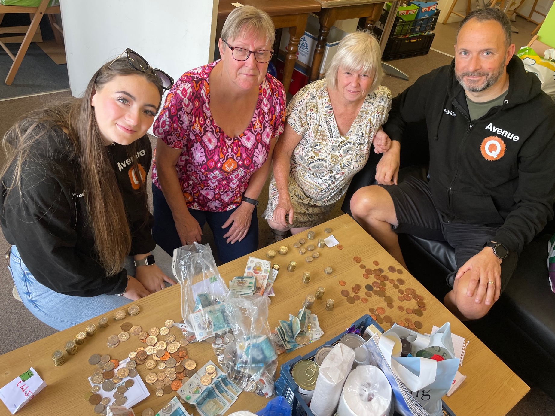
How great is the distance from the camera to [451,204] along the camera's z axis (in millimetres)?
1952

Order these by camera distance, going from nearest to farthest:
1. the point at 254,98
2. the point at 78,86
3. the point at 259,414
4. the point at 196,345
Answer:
the point at 259,414 → the point at 196,345 → the point at 254,98 → the point at 78,86

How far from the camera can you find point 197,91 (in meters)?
1.53

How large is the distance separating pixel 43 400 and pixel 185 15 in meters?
2.01

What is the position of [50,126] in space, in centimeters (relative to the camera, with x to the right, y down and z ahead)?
(-63, -23, 112)

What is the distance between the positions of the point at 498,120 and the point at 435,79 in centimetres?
39

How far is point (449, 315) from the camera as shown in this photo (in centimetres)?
138

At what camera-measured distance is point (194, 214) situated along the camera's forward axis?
1.89 metres

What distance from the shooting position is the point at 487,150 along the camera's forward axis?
72.0 inches

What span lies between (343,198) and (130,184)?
1775 millimetres

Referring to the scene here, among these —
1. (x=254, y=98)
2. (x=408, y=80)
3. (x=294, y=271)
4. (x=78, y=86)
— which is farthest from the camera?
(x=408, y=80)

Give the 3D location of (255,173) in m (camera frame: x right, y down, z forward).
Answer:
(-0.10, -0.17, 1.92)

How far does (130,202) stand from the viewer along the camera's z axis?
1.42 metres

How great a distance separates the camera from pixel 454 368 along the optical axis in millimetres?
841

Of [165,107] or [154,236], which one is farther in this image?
[154,236]

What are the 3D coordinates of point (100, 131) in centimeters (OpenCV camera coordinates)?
(-52, -22, 118)

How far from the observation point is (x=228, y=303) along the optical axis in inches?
47.4

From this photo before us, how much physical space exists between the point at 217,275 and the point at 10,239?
62cm

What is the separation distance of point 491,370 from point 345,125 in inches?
45.1

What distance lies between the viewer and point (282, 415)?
0.97m

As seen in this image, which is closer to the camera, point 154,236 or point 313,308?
point 313,308

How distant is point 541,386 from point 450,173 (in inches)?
40.1

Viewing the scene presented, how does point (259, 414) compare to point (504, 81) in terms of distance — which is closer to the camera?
point (259, 414)
